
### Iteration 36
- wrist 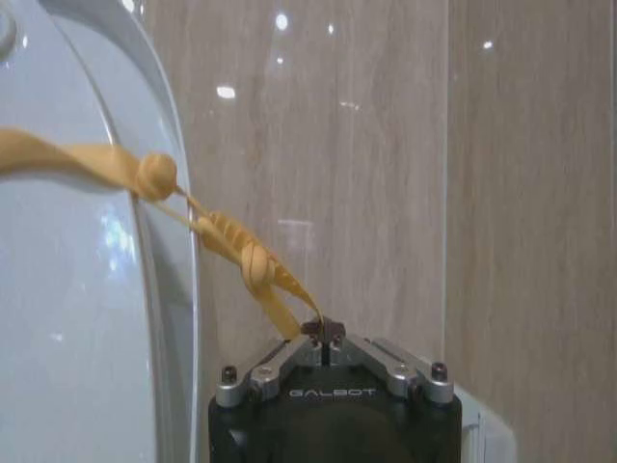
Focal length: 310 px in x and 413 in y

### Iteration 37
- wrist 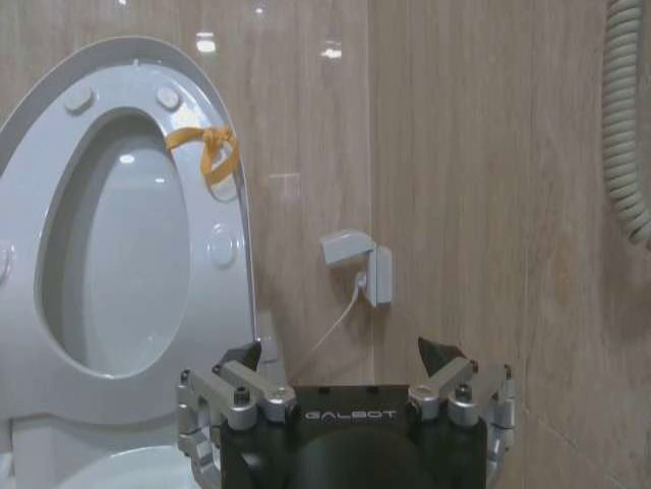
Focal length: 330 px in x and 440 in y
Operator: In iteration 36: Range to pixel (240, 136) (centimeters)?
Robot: approx. 54.3 centimeters
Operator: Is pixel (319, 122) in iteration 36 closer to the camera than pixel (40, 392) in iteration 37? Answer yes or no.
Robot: no
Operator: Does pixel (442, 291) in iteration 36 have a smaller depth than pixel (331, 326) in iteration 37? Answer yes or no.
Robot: yes
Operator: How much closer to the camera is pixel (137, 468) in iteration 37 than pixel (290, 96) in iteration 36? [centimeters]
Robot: 13.6 centimeters
